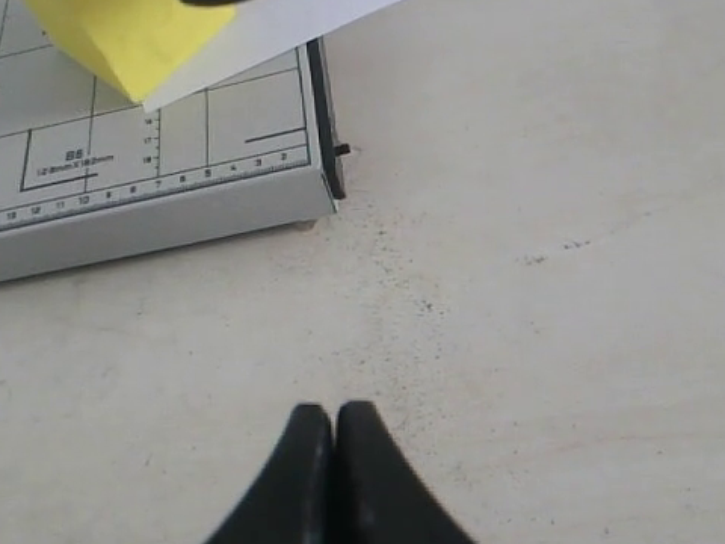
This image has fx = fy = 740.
Input: dist the board at (83, 198) to the paper at (310, 2) (cm)?
Output: about 12.7 cm
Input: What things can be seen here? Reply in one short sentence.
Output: A grey board with ruler markings, a yellow sheet, a white sheet, a pale surface and dark gripper tips.
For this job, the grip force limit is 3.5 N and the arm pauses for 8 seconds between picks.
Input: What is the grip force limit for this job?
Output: 3.5 N
Input: How far off is the paper at (310, 2) from whoever took this picture (cm)?
Output: about 31.9 cm
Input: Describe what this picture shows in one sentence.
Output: A grey board with printed ruler markings, like a paper cutter, sits on a pale, speckled surface with yellow and white sheets on top of it and dark gripper tips at the bottom of the view.
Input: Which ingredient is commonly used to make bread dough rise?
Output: Yeast
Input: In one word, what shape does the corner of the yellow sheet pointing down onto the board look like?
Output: Triangular
